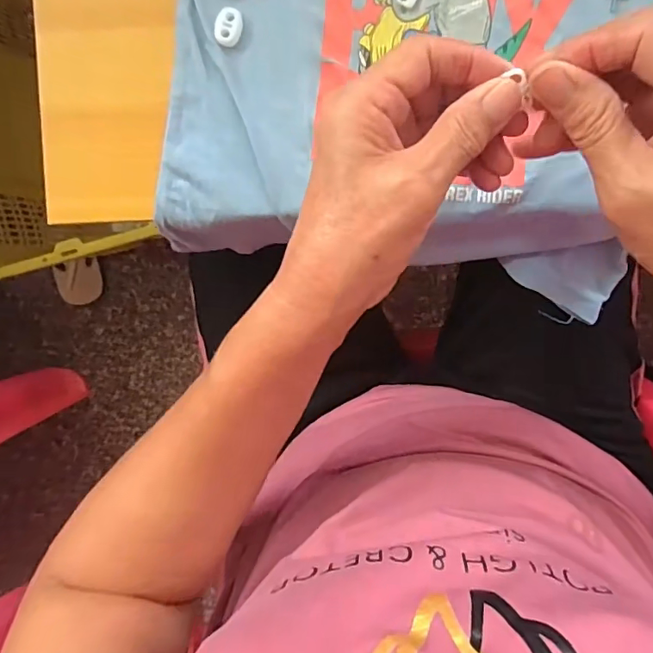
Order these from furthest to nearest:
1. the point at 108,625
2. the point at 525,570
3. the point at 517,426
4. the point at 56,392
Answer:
the point at 56,392
the point at 517,426
the point at 108,625
the point at 525,570

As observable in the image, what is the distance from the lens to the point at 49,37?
0.991 ft

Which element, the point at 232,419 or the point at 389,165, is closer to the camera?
the point at 389,165

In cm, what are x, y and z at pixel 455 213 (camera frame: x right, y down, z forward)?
(8.2, -7.2, 29.0)

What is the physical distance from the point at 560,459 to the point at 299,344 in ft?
0.792

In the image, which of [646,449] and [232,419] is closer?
[232,419]

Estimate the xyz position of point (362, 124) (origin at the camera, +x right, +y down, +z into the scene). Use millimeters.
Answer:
(15, -81, 183)

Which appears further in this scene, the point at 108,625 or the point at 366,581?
the point at 108,625

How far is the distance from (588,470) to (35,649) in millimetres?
334

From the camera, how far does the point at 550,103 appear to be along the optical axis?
0.590 ft

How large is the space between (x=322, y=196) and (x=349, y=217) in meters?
0.015

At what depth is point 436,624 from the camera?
20.2 cm

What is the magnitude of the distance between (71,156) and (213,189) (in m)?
0.092

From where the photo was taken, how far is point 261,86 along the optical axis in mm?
292

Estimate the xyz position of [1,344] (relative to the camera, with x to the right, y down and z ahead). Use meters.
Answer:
(-0.556, 0.019, 0.935)

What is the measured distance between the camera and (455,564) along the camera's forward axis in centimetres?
23.2

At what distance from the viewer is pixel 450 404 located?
37.0 centimetres

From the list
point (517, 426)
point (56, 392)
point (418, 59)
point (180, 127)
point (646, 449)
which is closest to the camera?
point (418, 59)

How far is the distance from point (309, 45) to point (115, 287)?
2.283 ft

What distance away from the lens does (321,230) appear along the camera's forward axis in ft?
0.645

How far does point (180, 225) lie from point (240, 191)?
0.044 metres

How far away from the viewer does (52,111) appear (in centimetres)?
31.0

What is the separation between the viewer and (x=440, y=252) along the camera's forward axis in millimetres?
331
